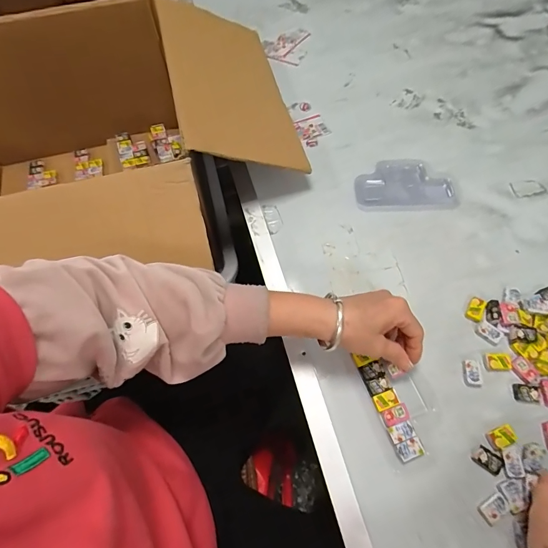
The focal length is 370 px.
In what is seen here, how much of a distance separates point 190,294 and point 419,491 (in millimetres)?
295

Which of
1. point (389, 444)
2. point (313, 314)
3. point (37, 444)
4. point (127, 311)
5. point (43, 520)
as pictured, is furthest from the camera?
point (389, 444)

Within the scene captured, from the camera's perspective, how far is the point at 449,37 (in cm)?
65.8

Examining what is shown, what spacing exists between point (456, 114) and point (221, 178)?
2.030ft

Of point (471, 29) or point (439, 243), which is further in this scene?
point (471, 29)

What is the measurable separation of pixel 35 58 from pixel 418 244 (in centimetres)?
64.8

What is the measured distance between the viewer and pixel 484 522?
0.350 meters

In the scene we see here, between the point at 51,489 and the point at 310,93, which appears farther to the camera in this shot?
the point at 310,93

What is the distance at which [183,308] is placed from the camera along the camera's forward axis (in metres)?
0.314

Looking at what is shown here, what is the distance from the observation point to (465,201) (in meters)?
0.501

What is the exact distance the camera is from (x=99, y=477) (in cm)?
23.9

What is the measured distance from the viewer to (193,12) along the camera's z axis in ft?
1.854

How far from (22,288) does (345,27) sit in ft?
2.295

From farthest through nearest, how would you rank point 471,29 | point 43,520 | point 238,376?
point 471,29
point 238,376
point 43,520

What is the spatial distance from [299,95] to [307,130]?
72mm

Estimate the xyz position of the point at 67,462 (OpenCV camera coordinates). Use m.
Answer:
(-0.124, 0.113, 0.222)

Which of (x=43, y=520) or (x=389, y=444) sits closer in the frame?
(x=43, y=520)

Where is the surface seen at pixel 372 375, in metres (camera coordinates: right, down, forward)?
(0.108, 0.111, 0.404)

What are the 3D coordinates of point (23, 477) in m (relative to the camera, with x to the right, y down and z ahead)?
(-0.133, 0.108, 0.196)

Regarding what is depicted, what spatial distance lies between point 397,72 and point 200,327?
1.829ft

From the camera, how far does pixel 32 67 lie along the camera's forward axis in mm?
595

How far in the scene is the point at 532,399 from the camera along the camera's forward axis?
391 mm

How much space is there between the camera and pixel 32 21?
532mm
